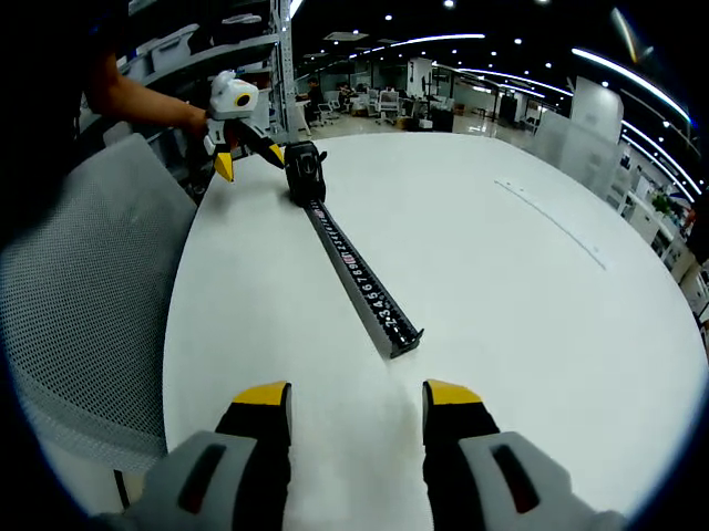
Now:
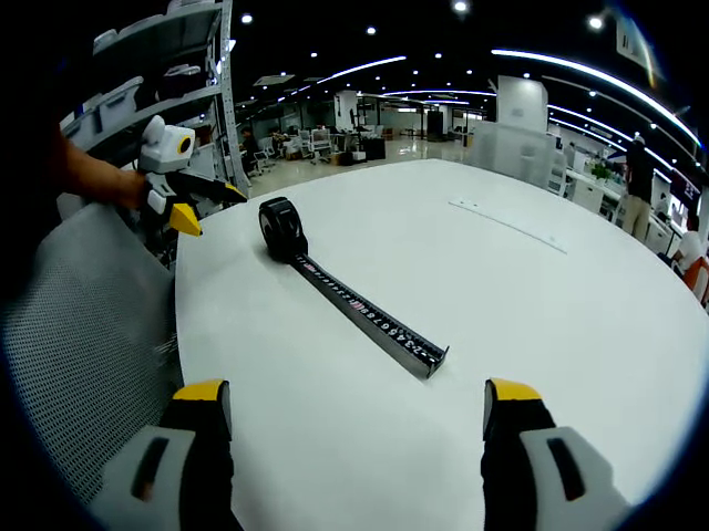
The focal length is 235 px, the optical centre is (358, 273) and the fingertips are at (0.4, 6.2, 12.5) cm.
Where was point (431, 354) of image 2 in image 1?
[402, 333]
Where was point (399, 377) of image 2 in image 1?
[360, 347]
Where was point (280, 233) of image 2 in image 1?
[298, 176]
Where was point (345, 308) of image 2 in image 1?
[336, 259]
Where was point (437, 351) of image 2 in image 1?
[410, 330]
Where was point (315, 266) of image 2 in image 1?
[325, 213]
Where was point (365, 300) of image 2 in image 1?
[358, 255]
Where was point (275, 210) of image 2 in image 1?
[297, 152]
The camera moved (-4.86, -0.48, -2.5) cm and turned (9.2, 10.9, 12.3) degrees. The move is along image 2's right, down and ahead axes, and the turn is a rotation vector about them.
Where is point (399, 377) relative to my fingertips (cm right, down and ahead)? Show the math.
In image 1: (360, 347)
Lens distortion: small
Without the rotation = (360, 347) rotated by (-9.2, -10.9, -12.3) degrees = (335, 395)
Shift in x = 335 - 399 = -64 px
Pixels from centre = 335 - 358 = -23 px
Depth = (focal length * move right - pixels from centre * move ahead) / shift = (235 * (-4.86) - (-23) * (-2.5)) / (-64) = (-1142.1 - 57.5) / (-64) = -1199.6 / (-64) = 18.7 cm
Right of the camera: about 3.5 cm
Down from the camera: about 9.1 cm
From the fingertips = (right, down, depth) - fingertips = (3.5, 9.1, 18.7) - (0.4, 6.2, 12.5) = (3.1, 2.9, 6.2) cm
Would closing now pinch that exact spot? no
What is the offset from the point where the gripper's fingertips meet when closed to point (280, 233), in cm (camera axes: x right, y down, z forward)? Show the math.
In image 1: (298, 176)
Lens distortion: small
Without the rotation = (298, 176) rotated by (-9.2, -10.9, -12.3) degrees = (235, 232)
Shift in x = 235 - 280 = -45 px
Pixels from centre = 235 - 358 = -123 px
Depth = (focal length * move right - pixels from centre * move ahead) / shift = (235 * (-4.86) - (-123) * (-2.5)) / (-45) = (-1142.1 - 307.5) / (-45) = -1449.6 / (-45) = 32.2 cm
Right of the camera: about -11.2 cm
Down from the camera: about -5.8 cm
From the fingertips = (right, down, depth) - fingertips = (-11.2, -5.8, 32.2) - (0.4, 6.2, 12.5) = (-11.6, -12.0, 19.7) cm
Would closing now pinch that exact spot? no
